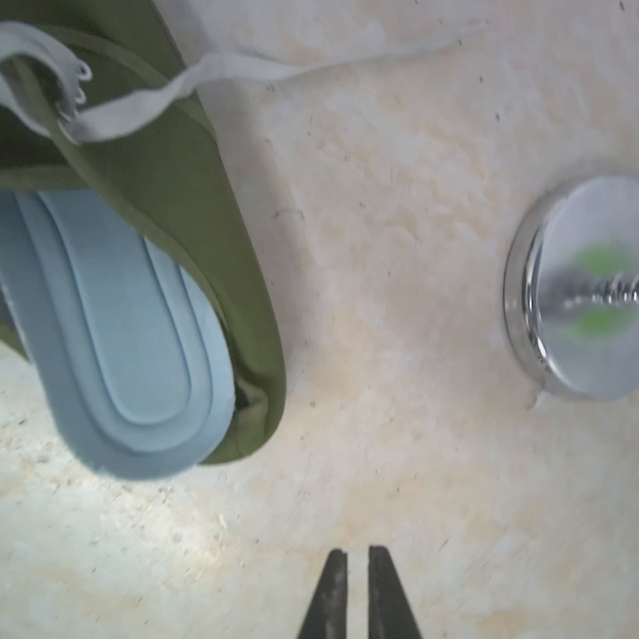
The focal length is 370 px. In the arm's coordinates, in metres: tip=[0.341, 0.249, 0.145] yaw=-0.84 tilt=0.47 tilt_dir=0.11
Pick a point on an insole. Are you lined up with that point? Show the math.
Insole: pixel (117, 321)
Going straight down, the gripper lands at: (301, 415)
Gap right in the picture ≈ -0.079 m
Gap up in the picture ≈ 0.054 m
Picture right, in the arm's axes = (cos(yaw), sin(yaw)) = (cos(-0.84), sin(-0.84)) = (0.667, -0.745)
Picture up, in the arm's axes = (-sin(yaw), cos(yaw)) = (0.745, 0.667)
Move = gap right × picture right + gap up × picture up = -0.079 × (0.667, -0.745) + 0.054 × (0.745, 0.667) = (-0.012, 0.095) m
Goal = tip + move = (0.341, 0.249) + (-0.012, 0.095) = (0.329, 0.344) m
Distance to move = √((-0.012)² + 0.095²) = 0.096 m
Lined up (within 0.02 m)? 0.096 ≥ 0.02, so no
